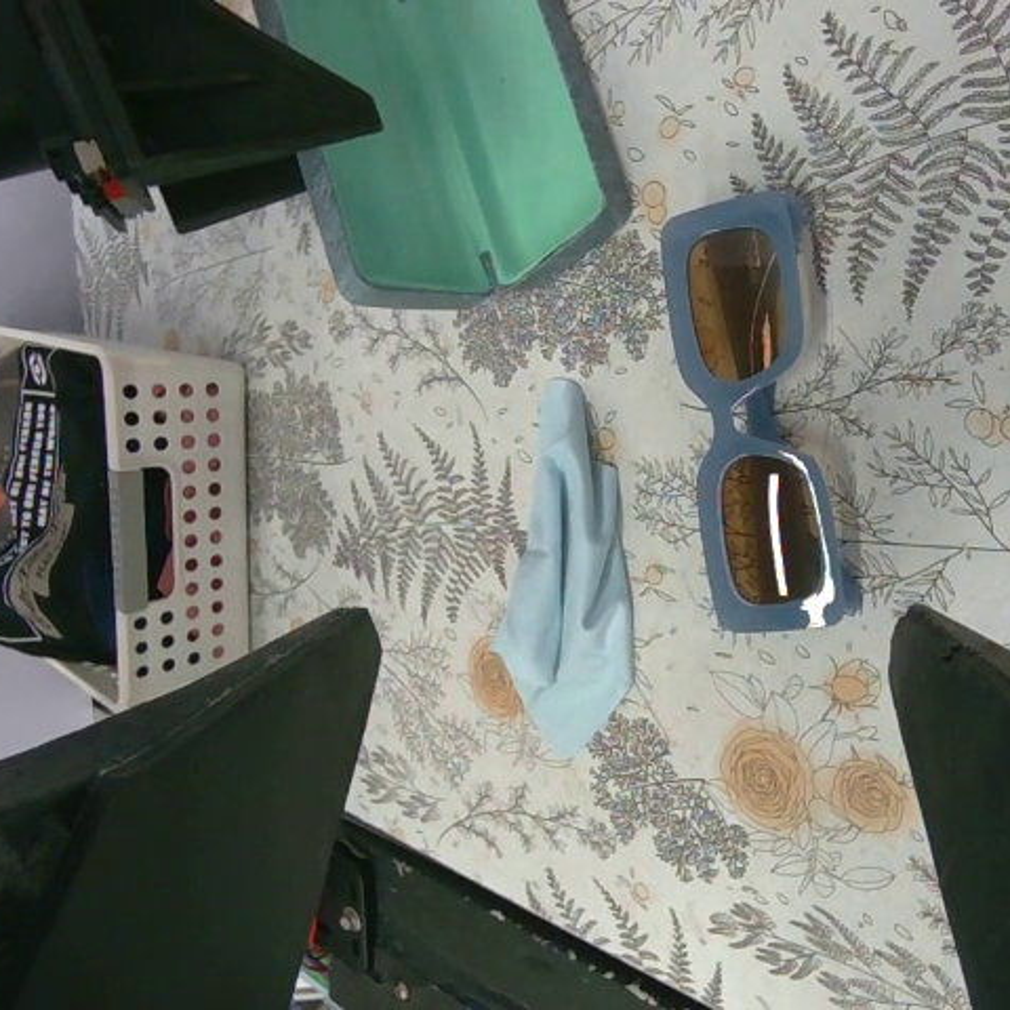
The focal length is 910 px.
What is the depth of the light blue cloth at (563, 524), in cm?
40.3
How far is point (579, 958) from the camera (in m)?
0.419
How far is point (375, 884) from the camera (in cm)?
51.8
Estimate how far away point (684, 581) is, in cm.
35.5
